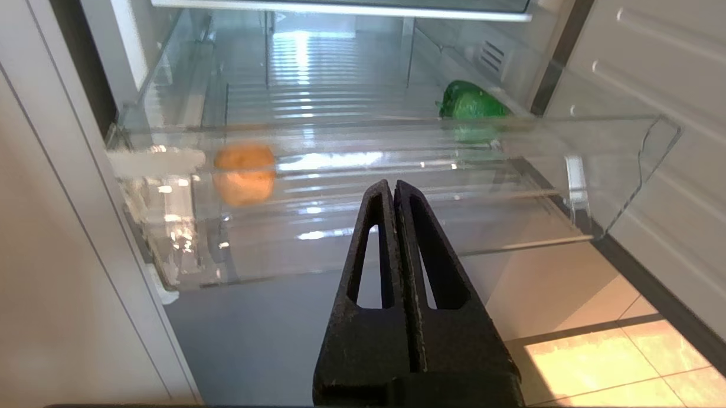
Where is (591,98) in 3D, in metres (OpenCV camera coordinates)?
(0.258, -0.119, 0.433)

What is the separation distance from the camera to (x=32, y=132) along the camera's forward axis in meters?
0.46

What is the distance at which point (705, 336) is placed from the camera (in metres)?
0.36

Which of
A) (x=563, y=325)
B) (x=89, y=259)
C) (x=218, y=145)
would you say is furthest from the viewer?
(x=563, y=325)

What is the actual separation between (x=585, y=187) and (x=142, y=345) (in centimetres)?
83.8

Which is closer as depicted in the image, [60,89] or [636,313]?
[60,89]

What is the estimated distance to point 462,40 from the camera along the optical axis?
67.8cm

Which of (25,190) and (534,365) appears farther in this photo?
(534,365)

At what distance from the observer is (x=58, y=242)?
0.57 metres

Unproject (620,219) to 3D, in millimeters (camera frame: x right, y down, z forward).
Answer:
(282, 16, 420)

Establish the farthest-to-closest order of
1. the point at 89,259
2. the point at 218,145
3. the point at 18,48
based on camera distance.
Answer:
the point at 89,259, the point at 18,48, the point at 218,145

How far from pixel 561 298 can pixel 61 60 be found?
3.773ft

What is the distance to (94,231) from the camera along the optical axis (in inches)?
22.54

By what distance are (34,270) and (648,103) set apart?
847 millimetres

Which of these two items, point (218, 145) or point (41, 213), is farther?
point (41, 213)

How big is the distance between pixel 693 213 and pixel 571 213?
0.429 feet

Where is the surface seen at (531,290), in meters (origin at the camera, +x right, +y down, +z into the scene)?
(0.426, 0.219, 0.973)

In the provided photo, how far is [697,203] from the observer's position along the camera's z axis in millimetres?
345

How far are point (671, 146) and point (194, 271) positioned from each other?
17.44 inches

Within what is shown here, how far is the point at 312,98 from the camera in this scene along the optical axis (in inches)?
23.65

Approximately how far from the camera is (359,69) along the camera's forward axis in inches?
26.39

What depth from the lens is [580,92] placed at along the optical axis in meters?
0.45

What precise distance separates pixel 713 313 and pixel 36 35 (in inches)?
28.15
